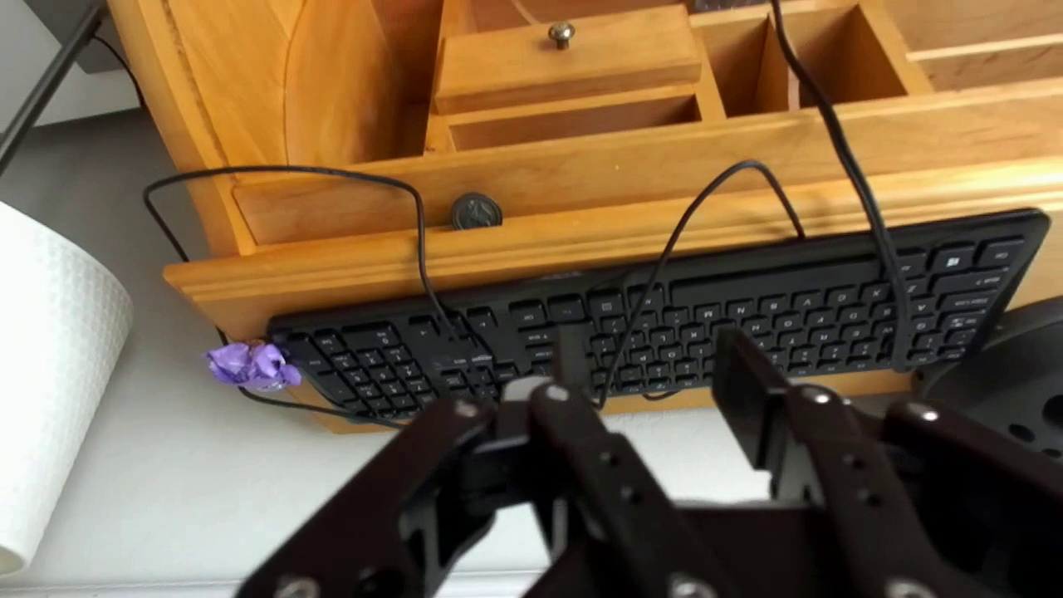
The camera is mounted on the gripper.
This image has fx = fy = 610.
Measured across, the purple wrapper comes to 3.0 centimetres.
